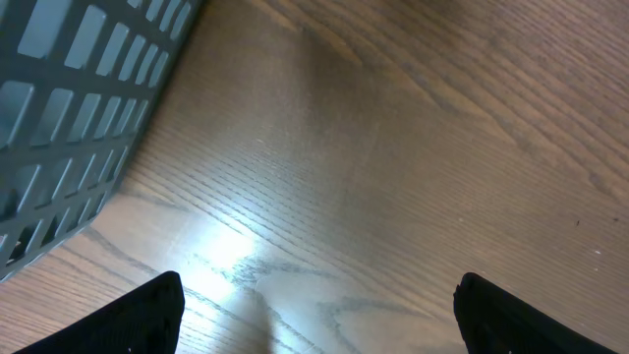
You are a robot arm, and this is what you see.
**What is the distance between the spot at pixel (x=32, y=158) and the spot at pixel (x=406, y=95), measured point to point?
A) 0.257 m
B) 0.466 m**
A

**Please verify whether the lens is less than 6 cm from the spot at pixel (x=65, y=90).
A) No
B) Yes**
A

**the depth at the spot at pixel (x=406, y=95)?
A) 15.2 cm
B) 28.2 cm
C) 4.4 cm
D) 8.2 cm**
B

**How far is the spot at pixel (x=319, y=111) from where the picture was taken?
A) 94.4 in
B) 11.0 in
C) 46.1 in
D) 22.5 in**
B

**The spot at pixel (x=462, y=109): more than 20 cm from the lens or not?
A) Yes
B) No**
A

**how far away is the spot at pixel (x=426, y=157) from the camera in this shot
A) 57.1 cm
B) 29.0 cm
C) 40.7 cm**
B

